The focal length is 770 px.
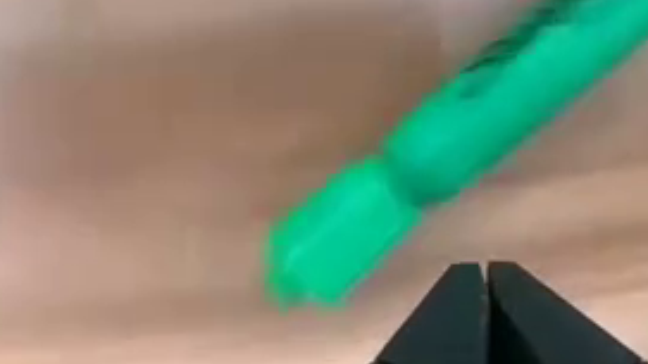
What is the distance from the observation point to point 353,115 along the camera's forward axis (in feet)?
0.459

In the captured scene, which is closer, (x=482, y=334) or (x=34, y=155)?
(x=482, y=334)

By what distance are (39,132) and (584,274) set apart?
0.107 metres

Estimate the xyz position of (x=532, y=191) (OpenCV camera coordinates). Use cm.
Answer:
(4.1, 0.2, 14.8)

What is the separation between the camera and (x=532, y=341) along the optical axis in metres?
0.077

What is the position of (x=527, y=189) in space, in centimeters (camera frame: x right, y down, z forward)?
(4.0, 0.1, 14.8)

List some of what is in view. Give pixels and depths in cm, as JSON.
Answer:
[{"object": "green highlighter", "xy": [565, 41], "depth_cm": 12.0}]

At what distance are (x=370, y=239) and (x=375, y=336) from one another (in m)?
0.032

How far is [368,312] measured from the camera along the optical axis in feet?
0.504

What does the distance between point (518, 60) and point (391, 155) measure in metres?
0.026

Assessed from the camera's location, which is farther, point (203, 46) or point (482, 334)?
point (203, 46)

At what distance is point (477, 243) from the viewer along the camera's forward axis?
5.94 inches

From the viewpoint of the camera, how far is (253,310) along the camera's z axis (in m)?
0.151

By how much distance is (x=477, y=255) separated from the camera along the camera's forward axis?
152mm

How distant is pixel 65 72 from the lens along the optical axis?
133 mm

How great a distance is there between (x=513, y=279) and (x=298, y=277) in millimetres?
50

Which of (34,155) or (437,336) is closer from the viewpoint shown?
(437,336)

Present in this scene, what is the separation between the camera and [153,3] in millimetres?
130
